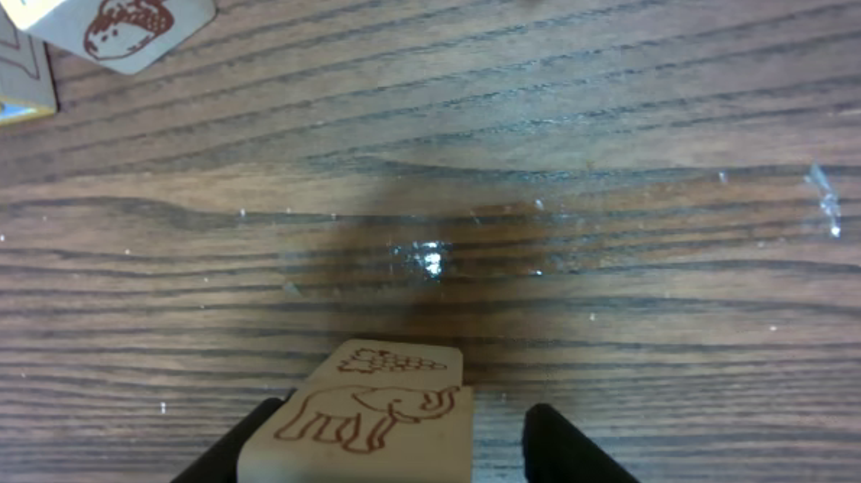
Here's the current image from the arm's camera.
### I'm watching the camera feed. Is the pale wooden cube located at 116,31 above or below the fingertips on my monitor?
above

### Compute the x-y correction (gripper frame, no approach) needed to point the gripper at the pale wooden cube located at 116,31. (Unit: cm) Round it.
7 centimetres left, 7 centimetres up

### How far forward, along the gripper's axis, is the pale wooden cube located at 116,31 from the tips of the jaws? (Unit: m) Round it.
0.04 metres

